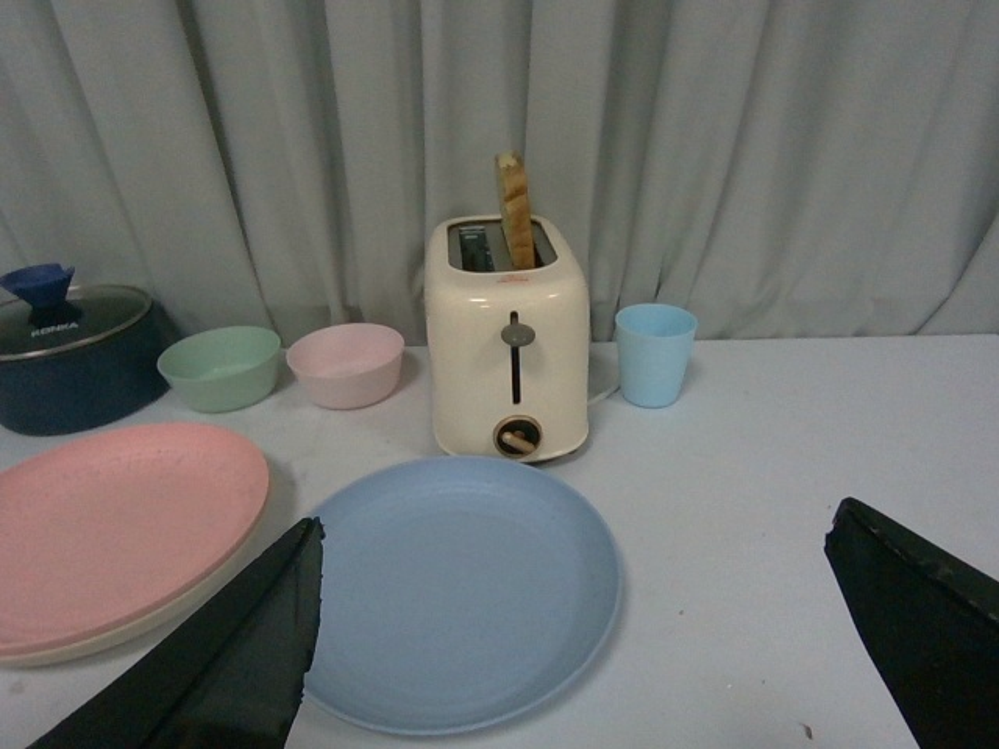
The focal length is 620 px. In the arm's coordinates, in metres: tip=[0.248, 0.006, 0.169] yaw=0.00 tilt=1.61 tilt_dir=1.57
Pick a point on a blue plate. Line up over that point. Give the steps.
Blue plate: pixel (455, 587)
Spot straight below the gripper: below the picture
Error right in the picture ≈ -0.046 m
Error up in the picture ≈ 0.225 m
Picture right, in the arm's axes = (cos(yaw), sin(yaw)) = (cos(0.00), sin(0.00)) = (1.000, 0.000)
Picture up, in the arm's axes = (-sin(yaw), cos(yaw)) = (0.000, 1.000)
Move = error right × picture right + error up × picture up = -0.046 × (1.000, 0.000) + 0.225 × (0.000, 1.000) = (-0.046, 0.225) m
New position = tip + move = (0.248, 0.006) + (-0.046, 0.225) = (0.202, 0.231) m
Length of the move = √((-0.046)² + 0.225²) = 0.230 m
Lined up before moving (within 0.02 m)? 0.230 ≥ 0.02, so no
